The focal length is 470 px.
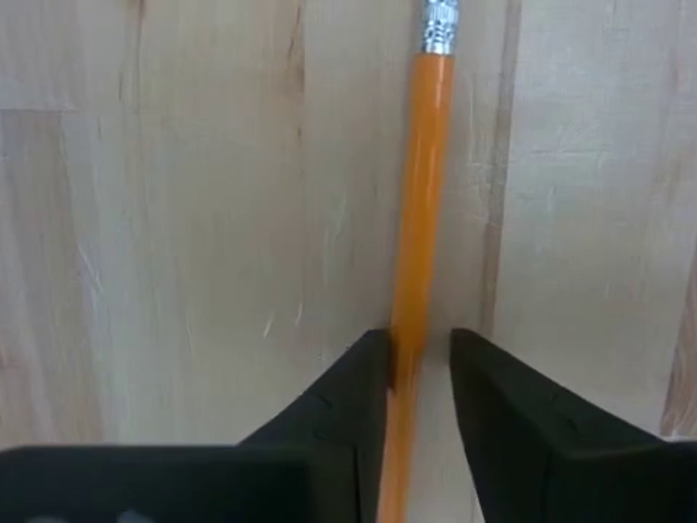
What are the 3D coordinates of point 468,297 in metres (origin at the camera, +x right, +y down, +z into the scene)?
(0.026, 0.008, 0.102)

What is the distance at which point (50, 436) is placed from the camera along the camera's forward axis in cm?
11.4

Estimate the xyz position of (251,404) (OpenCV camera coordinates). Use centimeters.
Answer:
(-2.2, 3.3, 11.0)

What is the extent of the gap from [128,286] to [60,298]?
16 mm

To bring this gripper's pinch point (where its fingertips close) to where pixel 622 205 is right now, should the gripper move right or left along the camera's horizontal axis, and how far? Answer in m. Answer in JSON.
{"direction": "right", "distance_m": 0.041}

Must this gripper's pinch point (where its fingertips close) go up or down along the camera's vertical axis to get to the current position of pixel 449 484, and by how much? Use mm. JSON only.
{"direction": "down", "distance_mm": 35}

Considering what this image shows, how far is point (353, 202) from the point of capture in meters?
0.099

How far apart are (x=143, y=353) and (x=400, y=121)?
0.250 feet

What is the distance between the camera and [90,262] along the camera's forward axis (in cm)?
10.5

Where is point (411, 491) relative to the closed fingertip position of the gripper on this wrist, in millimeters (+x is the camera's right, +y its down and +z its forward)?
(-1, 36, 4)

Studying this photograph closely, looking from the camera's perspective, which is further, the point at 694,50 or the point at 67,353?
the point at 67,353

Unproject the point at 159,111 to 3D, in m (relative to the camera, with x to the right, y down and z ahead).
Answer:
(-0.038, -0.030, 0.097)

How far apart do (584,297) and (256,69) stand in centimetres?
8.4

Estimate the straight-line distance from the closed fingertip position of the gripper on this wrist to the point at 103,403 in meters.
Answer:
0.074

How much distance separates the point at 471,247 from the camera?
0.328 feet

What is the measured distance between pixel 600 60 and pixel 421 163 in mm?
41

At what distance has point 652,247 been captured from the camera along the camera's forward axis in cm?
9.8

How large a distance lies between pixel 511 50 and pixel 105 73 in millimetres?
81

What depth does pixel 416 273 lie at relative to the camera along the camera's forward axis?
99mm

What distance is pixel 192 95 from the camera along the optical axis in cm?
9.6

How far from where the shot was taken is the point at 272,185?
3.91 inches

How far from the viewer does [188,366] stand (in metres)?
0.109

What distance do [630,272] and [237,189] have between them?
86 millimetres
